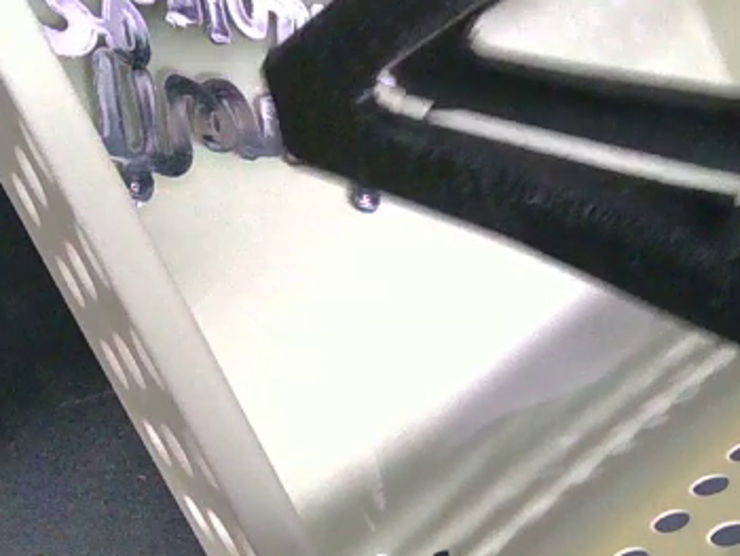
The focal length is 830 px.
From the camera's point of view, is the point at (182, 529) or the point at (466, 292) farther away? Answer in a sentence.
I'd go with the point at (466, 292).
Find the distance between the point at (428, 360) and the camera. (Unit: centimeters) Answer in a sentence.
It's about 18.6 centimeters away.
Need depth of the point at (349, 144) from the camera. (Unit: centimeters) Tell me briefly.
Looks like 10.9 centimeters.
